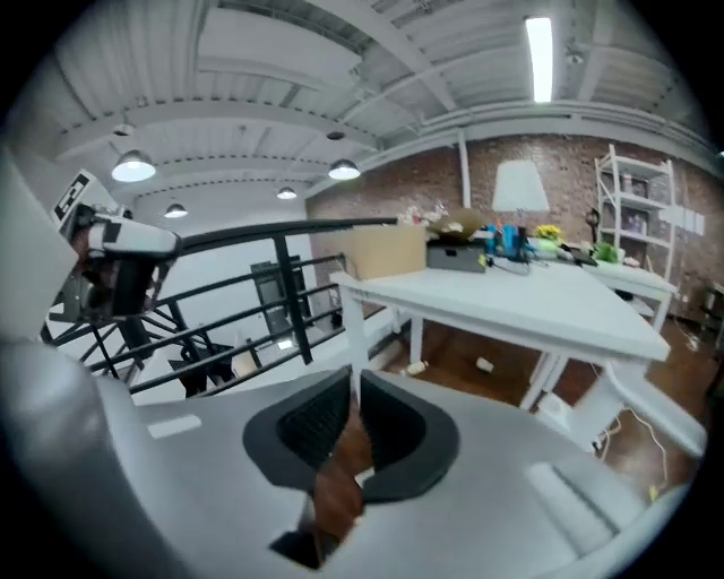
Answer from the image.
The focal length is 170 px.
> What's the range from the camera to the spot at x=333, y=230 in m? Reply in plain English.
It's 1.05 meters away.
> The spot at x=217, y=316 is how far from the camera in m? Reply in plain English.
The camera is 4.63 meters from the spot at x=217, y=316.
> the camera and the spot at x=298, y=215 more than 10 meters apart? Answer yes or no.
no
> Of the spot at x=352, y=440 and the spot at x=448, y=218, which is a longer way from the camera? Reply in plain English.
The spot at x=352, y=440 is farther.
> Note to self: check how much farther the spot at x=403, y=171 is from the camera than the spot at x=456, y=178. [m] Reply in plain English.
Looks like 0.70 meters.
